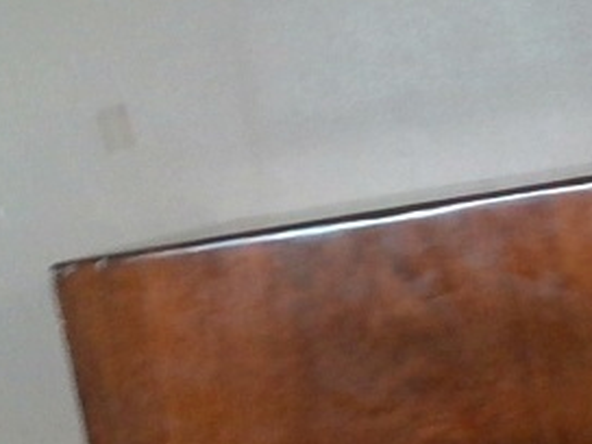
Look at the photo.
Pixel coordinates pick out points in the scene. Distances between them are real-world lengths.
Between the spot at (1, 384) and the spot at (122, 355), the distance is 0.301 m.
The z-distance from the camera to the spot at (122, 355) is 0.365 m.
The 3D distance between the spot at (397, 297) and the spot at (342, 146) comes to 0.227 m.
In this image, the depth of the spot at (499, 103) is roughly 0.519 m.
